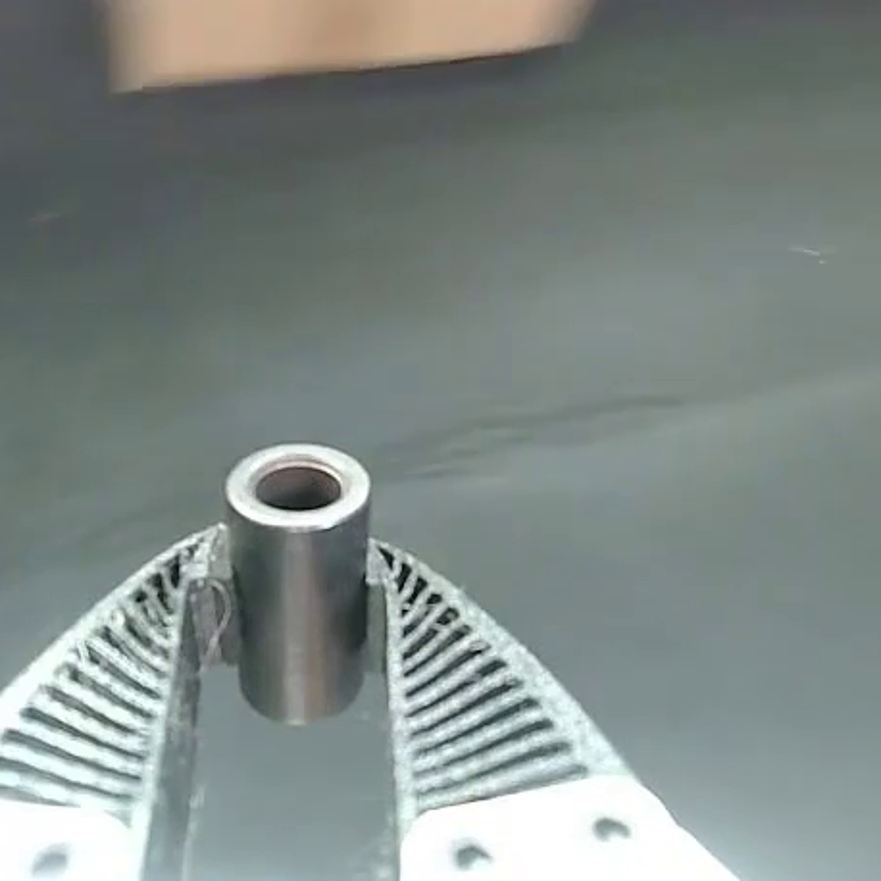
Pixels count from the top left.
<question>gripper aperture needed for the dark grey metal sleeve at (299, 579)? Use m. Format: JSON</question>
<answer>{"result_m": 0.019}</answer>
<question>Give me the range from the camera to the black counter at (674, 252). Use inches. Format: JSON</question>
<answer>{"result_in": 13.8}</answer>
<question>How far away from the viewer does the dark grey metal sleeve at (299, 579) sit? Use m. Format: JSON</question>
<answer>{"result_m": 0.118}</answer>
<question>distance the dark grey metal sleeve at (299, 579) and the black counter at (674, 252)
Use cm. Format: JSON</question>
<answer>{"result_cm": 28.4}</answer>
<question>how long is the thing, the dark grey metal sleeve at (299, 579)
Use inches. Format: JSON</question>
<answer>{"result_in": 1.7}</answer>
